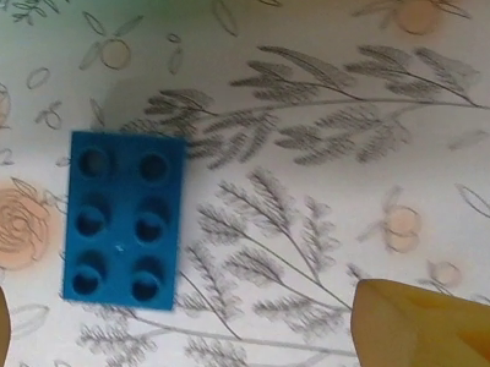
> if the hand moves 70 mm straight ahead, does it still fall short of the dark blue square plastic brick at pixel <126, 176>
Nope
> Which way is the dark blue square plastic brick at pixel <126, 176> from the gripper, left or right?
left
